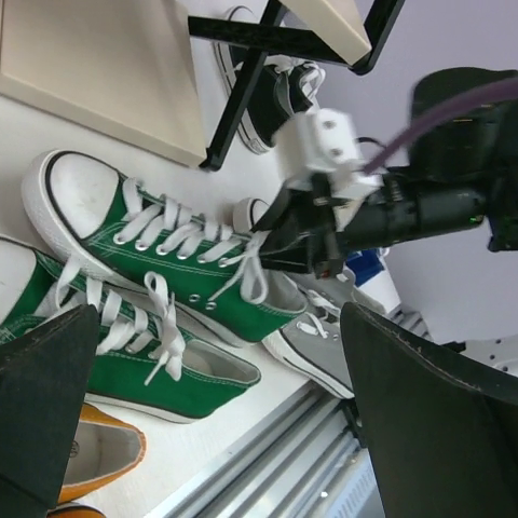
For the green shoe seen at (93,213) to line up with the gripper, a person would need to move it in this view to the right.
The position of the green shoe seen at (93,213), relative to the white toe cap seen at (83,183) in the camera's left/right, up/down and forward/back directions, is 0.7 cm right, 2.1 cm down and 0.1 cm back.
